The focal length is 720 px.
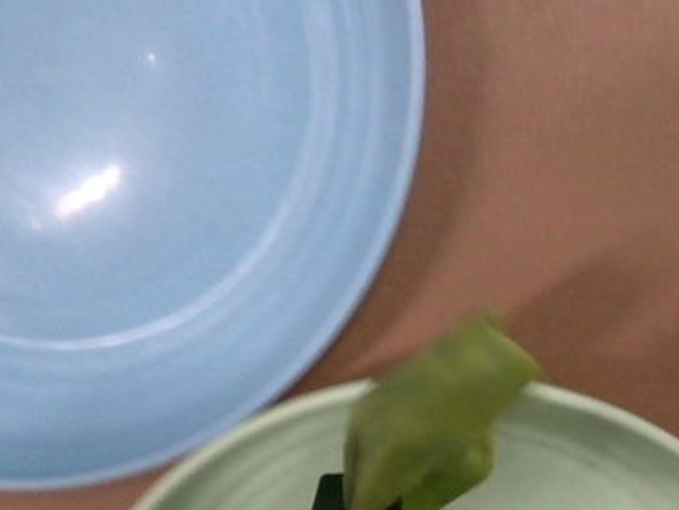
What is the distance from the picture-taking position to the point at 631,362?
175 mm

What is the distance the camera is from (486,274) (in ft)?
0.584

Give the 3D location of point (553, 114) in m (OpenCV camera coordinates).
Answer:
(0.052, -0.034, 0.172)

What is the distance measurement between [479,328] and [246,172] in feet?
0.227

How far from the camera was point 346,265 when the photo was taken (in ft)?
0.535

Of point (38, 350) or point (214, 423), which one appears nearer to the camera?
point (214, 423)

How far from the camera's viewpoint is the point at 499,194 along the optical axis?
0.176 meters

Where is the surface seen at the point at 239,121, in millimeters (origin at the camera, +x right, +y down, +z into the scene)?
(-24, -33, 181)

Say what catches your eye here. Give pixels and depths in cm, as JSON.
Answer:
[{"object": "lettuce", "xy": [432, 430], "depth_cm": 13.4}]

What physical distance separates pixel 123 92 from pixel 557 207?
112 mm

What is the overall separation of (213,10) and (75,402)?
0.103 meters

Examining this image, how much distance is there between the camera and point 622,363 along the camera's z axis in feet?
0.574

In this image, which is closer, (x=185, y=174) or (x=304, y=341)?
(x=304, y=341)

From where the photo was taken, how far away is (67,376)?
0.189 m

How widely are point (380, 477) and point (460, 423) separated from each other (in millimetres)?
18

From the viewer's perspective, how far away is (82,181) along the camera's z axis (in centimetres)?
18.9

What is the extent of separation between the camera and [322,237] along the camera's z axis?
0.562ft

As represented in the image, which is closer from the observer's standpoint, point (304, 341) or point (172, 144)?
point (304, 341)
